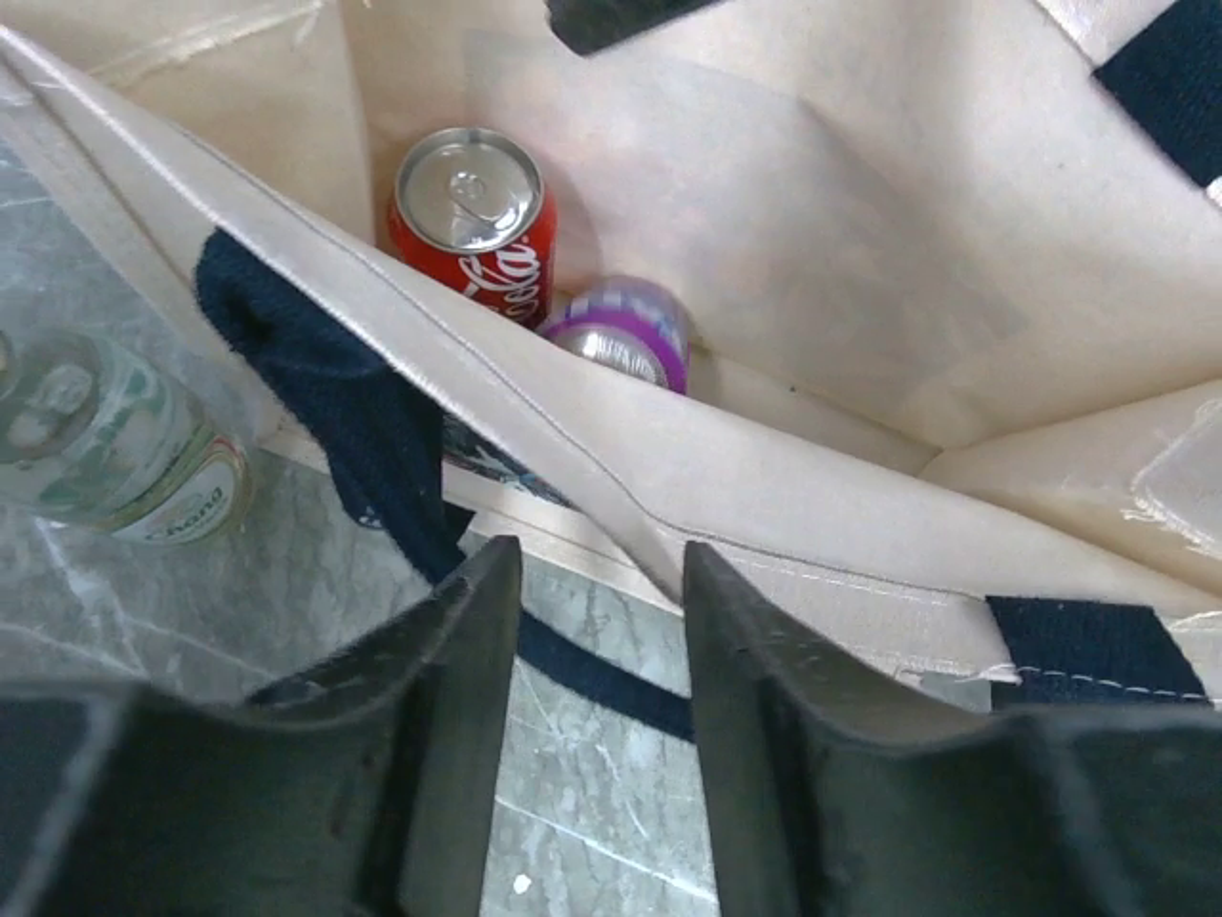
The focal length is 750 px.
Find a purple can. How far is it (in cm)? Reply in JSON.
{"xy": [621, 331], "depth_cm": 27.3}
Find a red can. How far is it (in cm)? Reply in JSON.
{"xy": [472, 213], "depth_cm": 27.4}
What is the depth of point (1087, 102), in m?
0.184
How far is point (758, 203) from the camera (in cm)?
29.3
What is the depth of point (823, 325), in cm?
33.9
